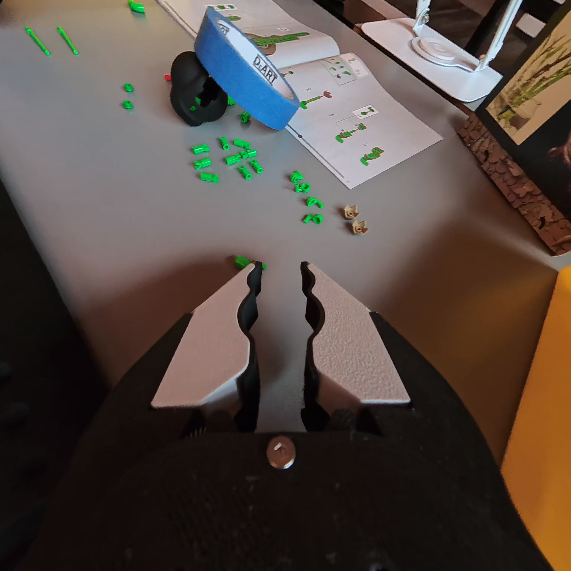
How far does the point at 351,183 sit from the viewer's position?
9.22 inches

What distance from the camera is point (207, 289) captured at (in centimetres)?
16.4

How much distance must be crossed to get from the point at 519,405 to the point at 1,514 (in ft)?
0.911

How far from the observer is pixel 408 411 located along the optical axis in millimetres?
62

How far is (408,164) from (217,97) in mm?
204

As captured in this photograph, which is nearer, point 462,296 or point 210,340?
point 210,340

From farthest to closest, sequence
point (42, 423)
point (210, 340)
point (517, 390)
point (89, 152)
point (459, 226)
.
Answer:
point (459, 226) → point (89, 152) → point (517, 390) → point (42, 423) → point (210, 340)

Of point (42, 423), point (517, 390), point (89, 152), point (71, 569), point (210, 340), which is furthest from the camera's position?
point (89, 152)

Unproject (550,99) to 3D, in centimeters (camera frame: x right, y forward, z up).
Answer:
(24.6, 22.3, 17.3)

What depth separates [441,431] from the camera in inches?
2.25

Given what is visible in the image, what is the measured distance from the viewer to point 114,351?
0.139 metres

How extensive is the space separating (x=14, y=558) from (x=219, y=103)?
0.292 metres

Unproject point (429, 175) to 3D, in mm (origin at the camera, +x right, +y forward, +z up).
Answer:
(158, 262, 120)

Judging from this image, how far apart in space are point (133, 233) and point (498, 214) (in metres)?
0.346

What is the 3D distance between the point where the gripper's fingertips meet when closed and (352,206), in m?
0.111

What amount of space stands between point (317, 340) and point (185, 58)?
251mm

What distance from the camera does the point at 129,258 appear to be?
16.4 centimetres

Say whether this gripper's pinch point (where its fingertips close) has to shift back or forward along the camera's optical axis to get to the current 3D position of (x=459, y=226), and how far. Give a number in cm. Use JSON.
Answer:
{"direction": "forward", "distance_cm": 8.2}

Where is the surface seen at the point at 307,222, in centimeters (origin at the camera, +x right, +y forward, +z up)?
(1.8, 20.4, 5.4)

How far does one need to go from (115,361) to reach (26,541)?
0.230 feet

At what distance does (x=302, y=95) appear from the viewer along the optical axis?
0.919 feet

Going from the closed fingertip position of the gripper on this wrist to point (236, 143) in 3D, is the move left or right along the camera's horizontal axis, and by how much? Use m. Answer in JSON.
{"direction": "left", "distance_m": 0.044}

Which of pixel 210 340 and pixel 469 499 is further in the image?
pixel 210 340

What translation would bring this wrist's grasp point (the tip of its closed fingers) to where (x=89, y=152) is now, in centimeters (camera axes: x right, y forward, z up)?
(-15.8, 4.2, 9.5)

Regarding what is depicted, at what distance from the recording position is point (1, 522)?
3.53 inches

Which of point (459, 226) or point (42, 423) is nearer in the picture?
point (42, 423)

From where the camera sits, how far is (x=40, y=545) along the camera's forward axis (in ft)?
0.137
